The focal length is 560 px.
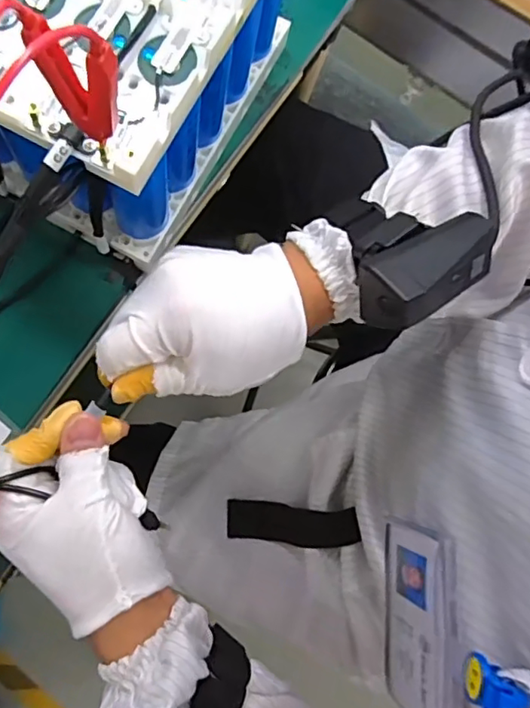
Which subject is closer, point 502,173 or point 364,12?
point 502,173

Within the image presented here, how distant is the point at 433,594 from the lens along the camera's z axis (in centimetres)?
29.9

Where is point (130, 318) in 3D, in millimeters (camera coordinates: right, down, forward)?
(-72, -18, 281)

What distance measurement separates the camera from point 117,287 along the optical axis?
1.438 ft

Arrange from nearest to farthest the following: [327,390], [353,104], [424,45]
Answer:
[327,390]
[424,45]
[353,104]

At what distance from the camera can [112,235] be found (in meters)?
0.41

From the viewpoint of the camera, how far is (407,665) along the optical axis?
1.040 feet

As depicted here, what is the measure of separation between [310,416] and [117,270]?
7.94 inches

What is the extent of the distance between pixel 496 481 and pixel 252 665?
169 mm

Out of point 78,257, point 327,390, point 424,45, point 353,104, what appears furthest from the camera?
point 353,104

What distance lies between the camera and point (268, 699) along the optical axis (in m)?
0.31

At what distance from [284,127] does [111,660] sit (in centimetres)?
48.3

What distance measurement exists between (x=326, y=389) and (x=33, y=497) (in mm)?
274

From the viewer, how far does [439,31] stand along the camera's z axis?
0.55 meters

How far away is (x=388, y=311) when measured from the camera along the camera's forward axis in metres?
0.27

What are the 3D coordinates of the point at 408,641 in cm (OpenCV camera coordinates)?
(7.0, 15.0, 31.7)

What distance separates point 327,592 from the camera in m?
0.47

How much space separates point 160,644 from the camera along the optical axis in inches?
11.28

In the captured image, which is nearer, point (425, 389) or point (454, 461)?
point (454, 461)

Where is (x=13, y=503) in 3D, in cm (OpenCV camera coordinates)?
(-13.4, 7.8, 27.8)

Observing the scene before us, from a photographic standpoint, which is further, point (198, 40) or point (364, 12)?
point (364, 12)

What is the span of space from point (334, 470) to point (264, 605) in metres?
0.14

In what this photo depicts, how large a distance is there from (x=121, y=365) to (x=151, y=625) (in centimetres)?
13.6
